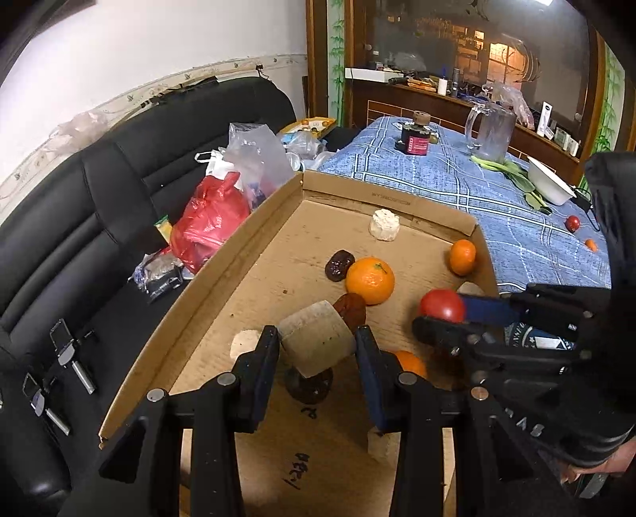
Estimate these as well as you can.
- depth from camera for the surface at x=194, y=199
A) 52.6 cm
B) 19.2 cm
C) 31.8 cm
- A
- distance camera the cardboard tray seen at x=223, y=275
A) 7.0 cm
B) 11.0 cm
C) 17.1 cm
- C
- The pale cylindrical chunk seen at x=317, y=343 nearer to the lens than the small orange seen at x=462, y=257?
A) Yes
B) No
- A
